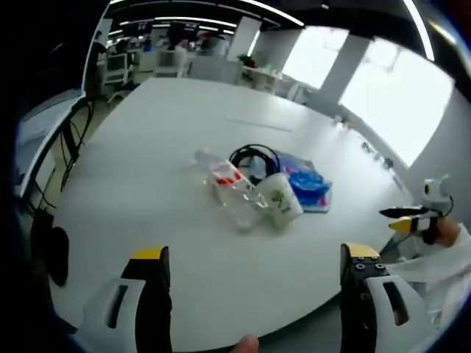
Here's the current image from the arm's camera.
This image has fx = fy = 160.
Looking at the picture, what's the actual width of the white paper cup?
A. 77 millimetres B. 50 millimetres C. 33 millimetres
B.
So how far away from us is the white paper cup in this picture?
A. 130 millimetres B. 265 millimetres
B.
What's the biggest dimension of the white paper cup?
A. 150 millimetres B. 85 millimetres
B.
